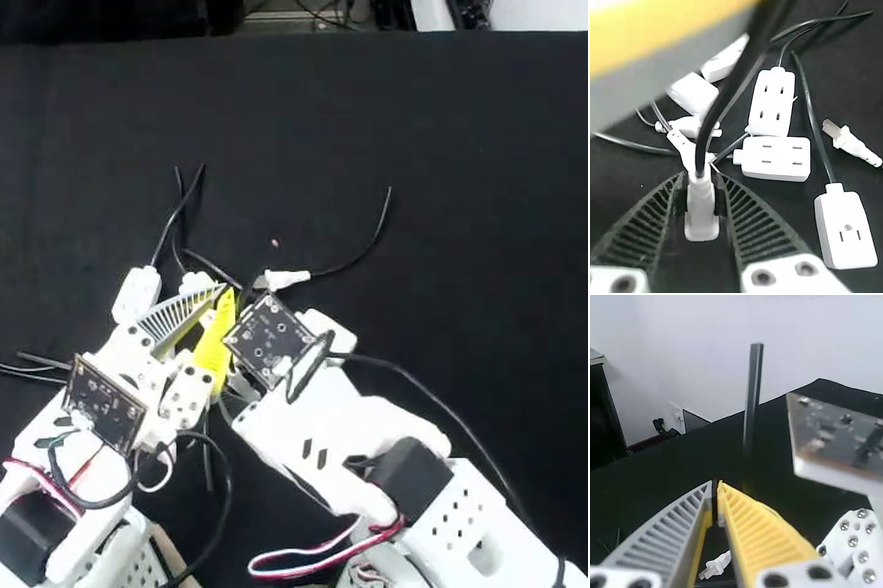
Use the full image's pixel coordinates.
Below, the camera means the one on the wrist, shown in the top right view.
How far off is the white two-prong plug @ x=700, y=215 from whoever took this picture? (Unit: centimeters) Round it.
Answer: ~12cm
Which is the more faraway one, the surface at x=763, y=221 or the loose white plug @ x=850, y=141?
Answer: The loose white plug @ x=850, y=141
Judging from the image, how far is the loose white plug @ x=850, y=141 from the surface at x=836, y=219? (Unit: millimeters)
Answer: ~61mm
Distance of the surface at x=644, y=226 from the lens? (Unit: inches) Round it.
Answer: ~4in
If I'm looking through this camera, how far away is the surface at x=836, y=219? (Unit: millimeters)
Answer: ~195mm
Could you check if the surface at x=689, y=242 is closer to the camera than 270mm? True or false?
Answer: True
